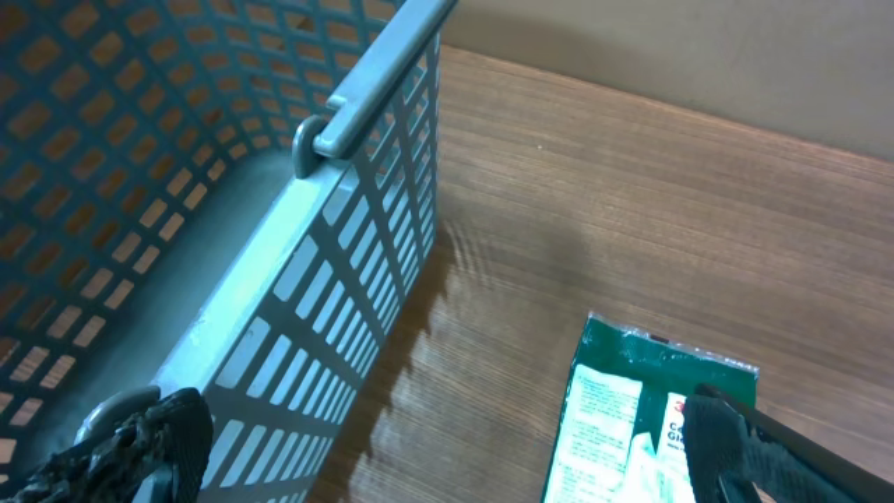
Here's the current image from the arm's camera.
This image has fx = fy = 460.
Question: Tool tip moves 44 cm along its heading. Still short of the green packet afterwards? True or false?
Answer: false

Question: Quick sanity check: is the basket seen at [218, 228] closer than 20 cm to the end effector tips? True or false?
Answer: false

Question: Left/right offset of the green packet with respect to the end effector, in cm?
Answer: right 15.0 cm

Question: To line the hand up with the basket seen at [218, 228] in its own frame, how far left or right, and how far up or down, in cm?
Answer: left 22.4 cm; down 9.9 cm

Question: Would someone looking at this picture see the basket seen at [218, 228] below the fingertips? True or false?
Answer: false

